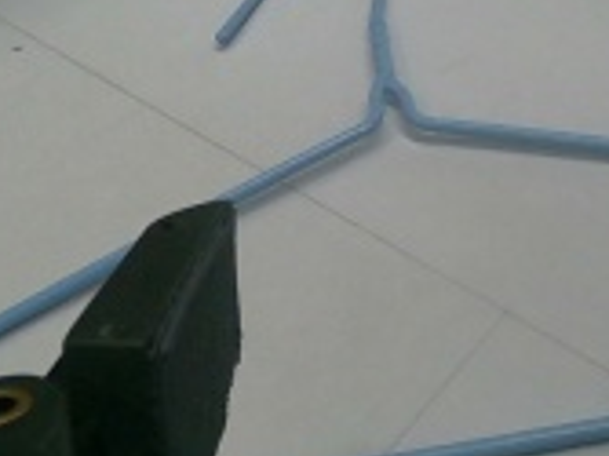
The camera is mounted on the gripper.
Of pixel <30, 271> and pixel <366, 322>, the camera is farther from pixel <30, 271>.
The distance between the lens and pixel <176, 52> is 27.6cm.
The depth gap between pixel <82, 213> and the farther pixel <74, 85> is 4.0cm.
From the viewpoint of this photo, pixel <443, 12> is 26.5cm away.
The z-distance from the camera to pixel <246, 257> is 21.3cm.
